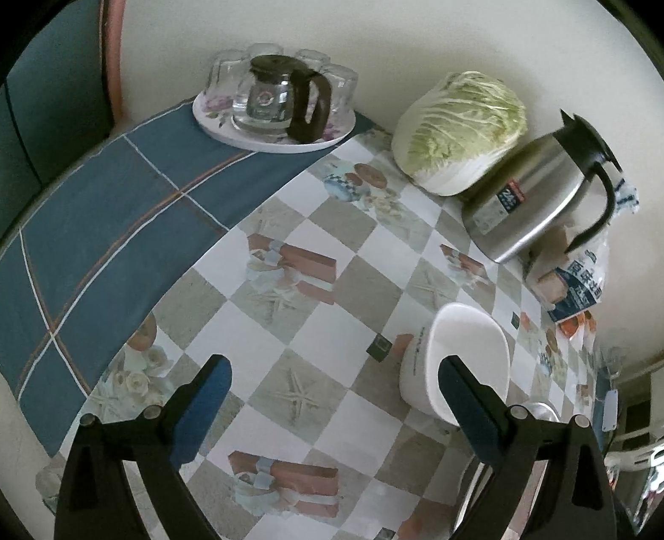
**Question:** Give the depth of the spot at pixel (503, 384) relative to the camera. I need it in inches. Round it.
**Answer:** The estimated depth of the spot at pixel (503, 384) from the camera is 8 in.

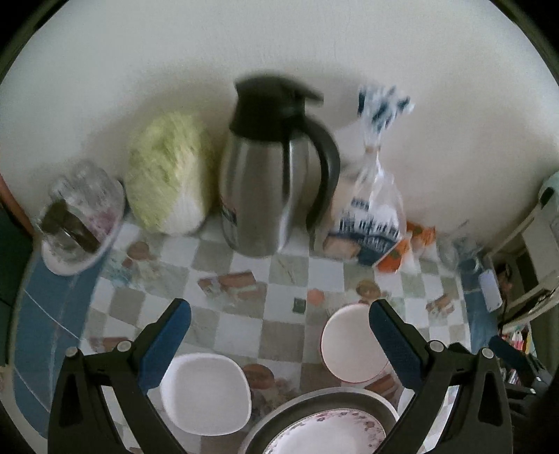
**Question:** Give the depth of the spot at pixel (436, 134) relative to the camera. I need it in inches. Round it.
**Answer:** The estimated depth of the spot at pixel (436, 134) from the camera is 10 in.

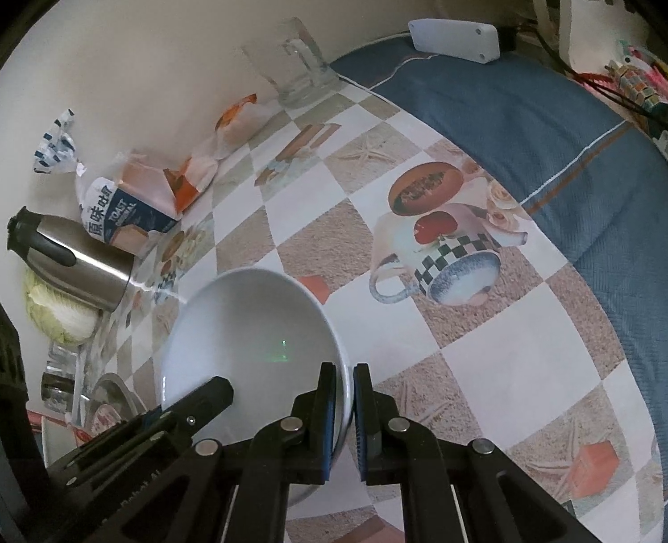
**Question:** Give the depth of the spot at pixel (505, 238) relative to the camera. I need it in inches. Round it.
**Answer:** The estimated depth of the spot at pixel (505, 238) from the camera is 5 in.

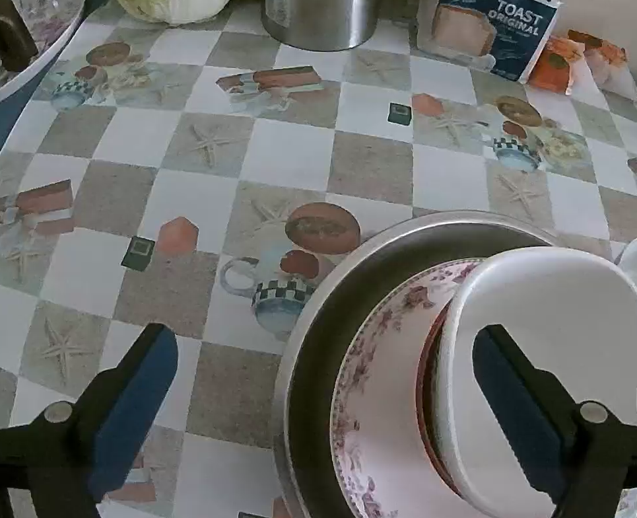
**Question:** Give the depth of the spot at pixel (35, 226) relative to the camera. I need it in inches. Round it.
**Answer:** The estimated depth of the spot at pixel (35, 226) from the camera is 11 in.

